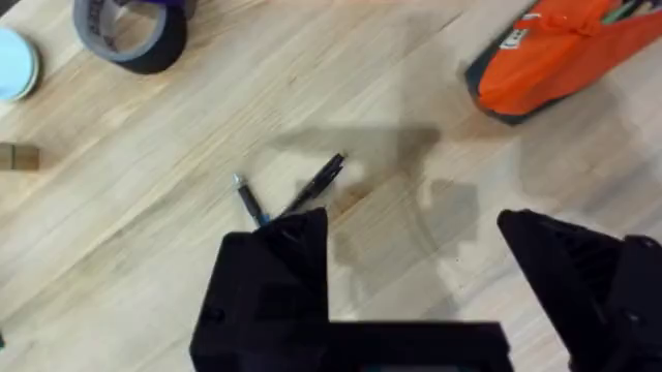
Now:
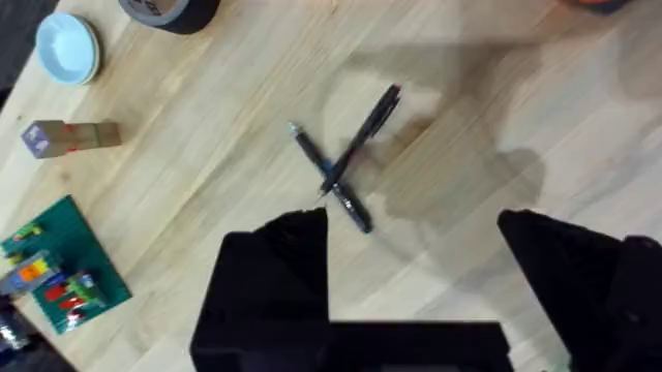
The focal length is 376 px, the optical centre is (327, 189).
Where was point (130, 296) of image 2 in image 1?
[3, 344]
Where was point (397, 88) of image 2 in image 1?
[342, 157]
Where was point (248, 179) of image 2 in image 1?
[180, 225]
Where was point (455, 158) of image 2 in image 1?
[386, 228]
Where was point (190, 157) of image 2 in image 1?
[119, 194]
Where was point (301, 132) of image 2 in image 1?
[245, 185]
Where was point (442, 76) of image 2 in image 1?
[380, 154]
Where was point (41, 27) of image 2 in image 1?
out of view
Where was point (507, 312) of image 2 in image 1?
out of view
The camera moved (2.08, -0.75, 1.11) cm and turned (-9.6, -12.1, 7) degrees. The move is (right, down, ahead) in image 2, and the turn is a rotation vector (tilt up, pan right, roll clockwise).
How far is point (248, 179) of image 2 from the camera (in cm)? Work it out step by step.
In image 1: (180, 225)
Lens distortion: small
With the camera's turn undone = (180, 225) rotated by (9.6, 12.1, -7) degrees = (268, 173)
Parallax in x = 268 - 248 = 20 px
Pixels from centre = 268 - 327 = -59 px
Depth = (focal length × move right - pixels from centre × move ahead) / parallax = (376 × 2.08 - (-59) × 1.11) / 20 = (782.08 - (-65.49)) / 20 = 847.57 / 20 = 42.4 cm
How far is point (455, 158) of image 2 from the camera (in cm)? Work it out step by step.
In image 1: (386, 228)
Lens distortion: small
With the camera's turn undone = (386, 228) rotated by (9.6, 12.1, -7) degrees = (472, 152)
Parallax in x = 472 - 455 = 17 px
Pixels from centre = 472 - 327 = 145 px
Depth = (focal length × move right - pixels from centre × move ahead) / parallax = (376 × 2.08 - 145 × 1.11) / 17 = (782.08 - 160.95) / 17 = 621.13 / 17 = 36.5 cm
